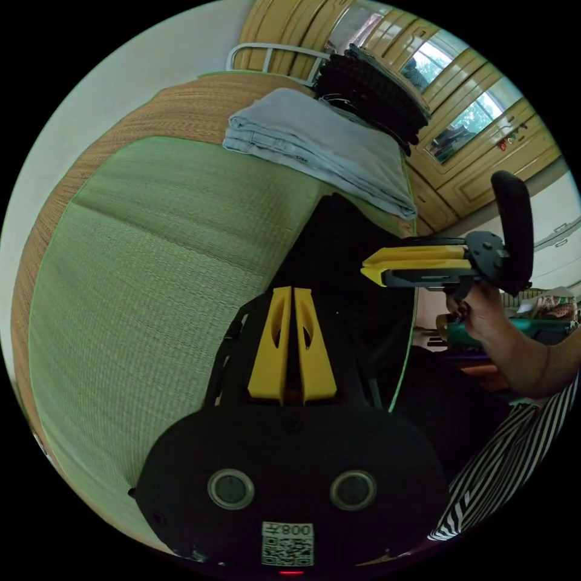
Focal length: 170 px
From the camera, how far is the point at (x=370, y=181), in cm?

About 26.9 cm.

Give the depth of the point at (x=177, y=256) relative to the camera. I need it in cm.

About 19.3 cm.

what is distance of the point at (x=154, y=272) to the camera
I need it in cm.

About 18.1 cm.

